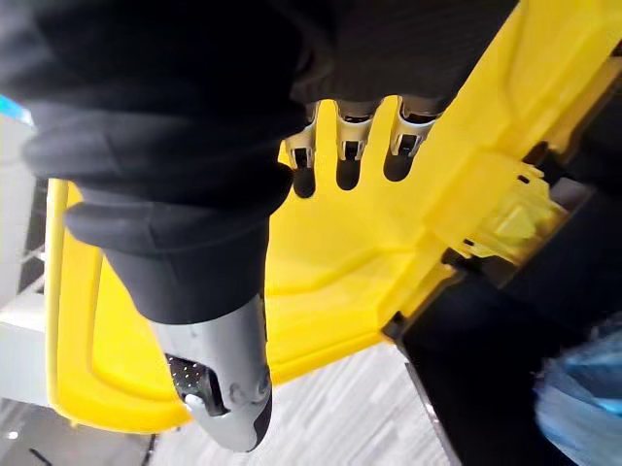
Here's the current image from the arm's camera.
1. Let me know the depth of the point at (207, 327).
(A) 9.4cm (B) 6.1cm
B
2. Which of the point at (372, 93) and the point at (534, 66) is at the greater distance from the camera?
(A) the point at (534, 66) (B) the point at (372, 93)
A
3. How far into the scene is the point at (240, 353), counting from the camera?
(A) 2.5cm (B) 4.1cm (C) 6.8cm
C
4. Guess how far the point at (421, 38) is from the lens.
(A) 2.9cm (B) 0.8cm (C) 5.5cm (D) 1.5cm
C
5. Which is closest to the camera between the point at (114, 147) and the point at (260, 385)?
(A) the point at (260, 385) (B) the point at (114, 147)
B
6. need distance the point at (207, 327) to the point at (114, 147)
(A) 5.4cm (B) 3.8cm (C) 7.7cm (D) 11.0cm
B
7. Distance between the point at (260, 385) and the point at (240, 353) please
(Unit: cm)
1.6cm
